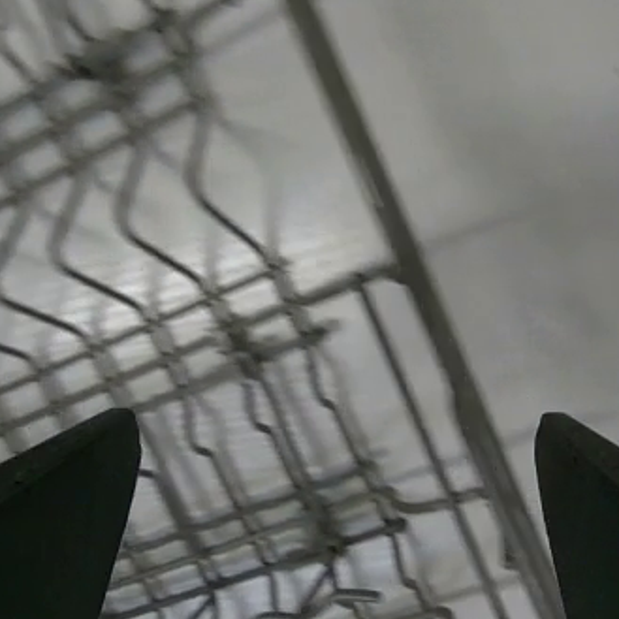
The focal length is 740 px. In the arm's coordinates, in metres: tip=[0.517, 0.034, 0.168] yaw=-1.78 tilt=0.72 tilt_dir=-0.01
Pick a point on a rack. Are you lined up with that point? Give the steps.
Rack: pixel (27, 221)
Where the gripper would land, going straight down: (415, 319)
Error right in the image ≈ -0.164 m
Error up in the image ≈ 0.039 m
Image right, in the arm's axes = (cos(yaw), sin(yaw)) = (cos(-1.78), sin(-1.78)) = (-0.208, -0.978)
Image up, in the arm's axes = (-sin(yaw), cos(yaw)) = (0.978, -0.208)
Move = error right × image right + error up × image up = -0.164 × (-0.208, -0.978) + 0.039 × (0.978, -0.208) = (0.072, 0.152) m
Goal = tip + move = (0.517, 0.034) + (0.072, 0.152) = (0.589, 0.186) m
Distance to move = √(0.072² + 0.152²) = 0.168 m
Lined up (within 0.02 m)? 0.168 ≥ 0.02, so no
